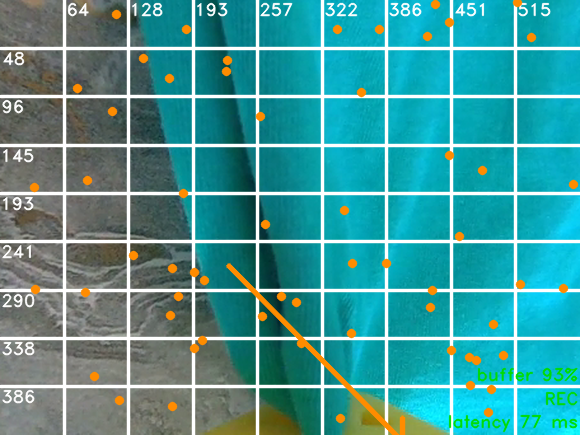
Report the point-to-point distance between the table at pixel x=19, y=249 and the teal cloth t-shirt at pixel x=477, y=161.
about 96 millimetres
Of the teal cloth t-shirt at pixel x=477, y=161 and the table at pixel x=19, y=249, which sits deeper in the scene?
the teal cloth t-shirt
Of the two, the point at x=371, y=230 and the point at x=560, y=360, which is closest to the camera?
the point at x=371, y=230
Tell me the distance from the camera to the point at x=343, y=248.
about 99 millimetres
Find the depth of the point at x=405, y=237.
about 110 millimetres
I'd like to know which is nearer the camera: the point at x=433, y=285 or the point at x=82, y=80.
the point at x=82, y=80
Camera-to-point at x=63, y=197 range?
about 77 millimetres
